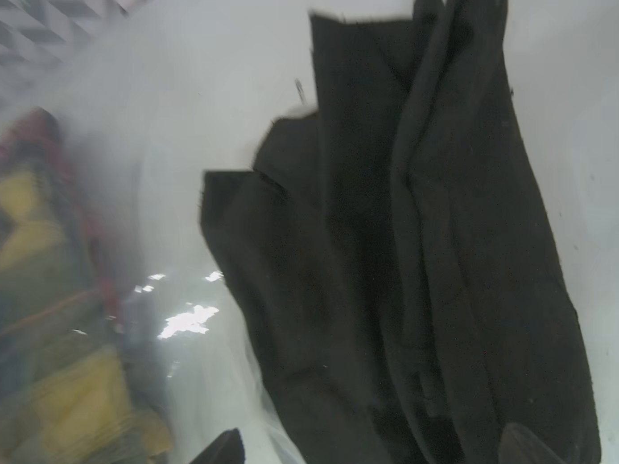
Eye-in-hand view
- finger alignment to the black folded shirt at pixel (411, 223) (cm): right by 4 and up by 4
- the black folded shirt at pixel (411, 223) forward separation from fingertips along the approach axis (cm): 8
